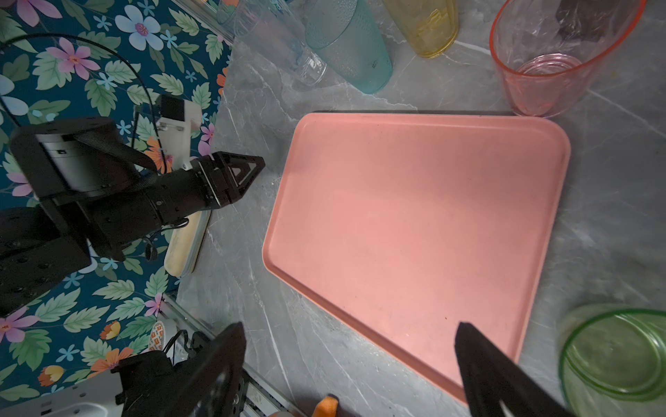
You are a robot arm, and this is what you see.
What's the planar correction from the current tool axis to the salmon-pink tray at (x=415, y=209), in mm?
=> right by 88, down by 48
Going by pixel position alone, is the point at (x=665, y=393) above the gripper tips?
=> no
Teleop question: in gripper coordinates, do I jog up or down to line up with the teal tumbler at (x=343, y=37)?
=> up
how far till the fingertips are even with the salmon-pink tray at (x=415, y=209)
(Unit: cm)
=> 19.6
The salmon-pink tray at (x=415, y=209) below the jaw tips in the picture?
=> no
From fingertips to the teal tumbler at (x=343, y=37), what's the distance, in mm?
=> 273
